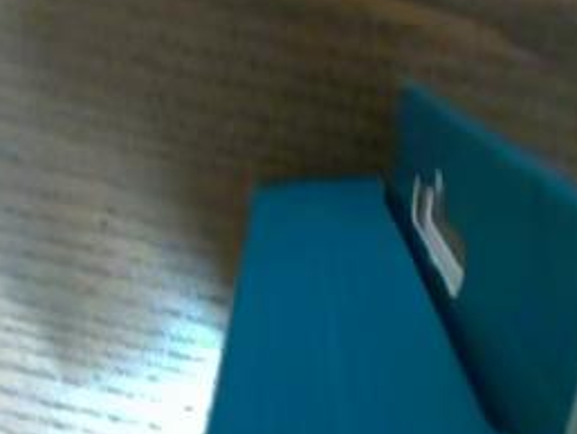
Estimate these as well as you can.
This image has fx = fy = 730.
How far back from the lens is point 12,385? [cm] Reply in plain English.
Point 12,385 has a depth from the camera of 12.5 cm.
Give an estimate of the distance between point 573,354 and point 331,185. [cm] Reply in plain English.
Measured point to point, point 573,354 and point 331,185 are 6.7 cm apart.
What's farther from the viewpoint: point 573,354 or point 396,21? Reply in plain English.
Comparing how far point 573,354 and point 396,21 are from the camera, the farther is point 396,21.
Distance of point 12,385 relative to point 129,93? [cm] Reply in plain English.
The distance of point 129,93 from point 12,385 is about 5.6 cm.
